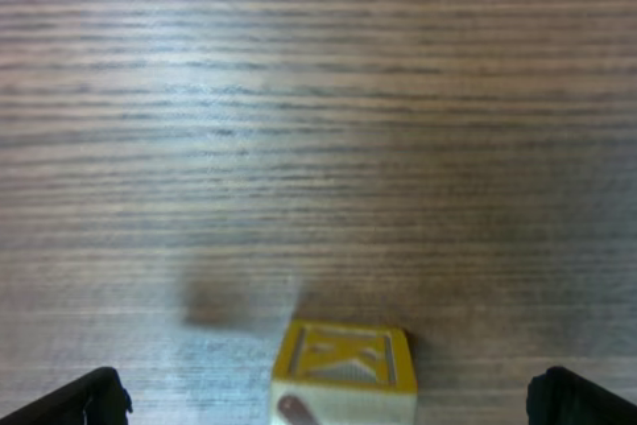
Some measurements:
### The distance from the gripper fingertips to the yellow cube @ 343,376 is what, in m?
0.010 m.

